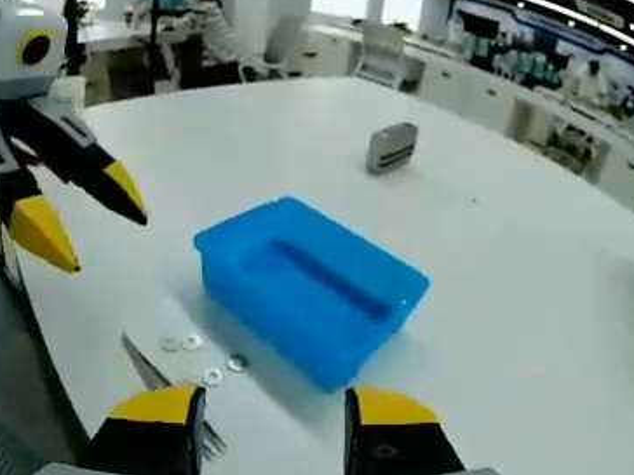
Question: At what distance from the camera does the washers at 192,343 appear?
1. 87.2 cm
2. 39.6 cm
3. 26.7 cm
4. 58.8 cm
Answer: 3. 26.7 cm

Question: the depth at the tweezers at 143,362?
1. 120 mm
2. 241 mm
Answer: 2. 241 mm

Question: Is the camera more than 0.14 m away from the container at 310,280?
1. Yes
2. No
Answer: 1. Yes

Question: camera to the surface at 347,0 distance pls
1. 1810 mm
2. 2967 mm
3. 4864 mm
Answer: 3. 4864 mm

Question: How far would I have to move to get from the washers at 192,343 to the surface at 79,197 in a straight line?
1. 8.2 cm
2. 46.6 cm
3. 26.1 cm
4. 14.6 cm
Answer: 3. 26.1 cm

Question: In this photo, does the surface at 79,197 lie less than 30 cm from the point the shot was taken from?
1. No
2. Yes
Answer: 1. No

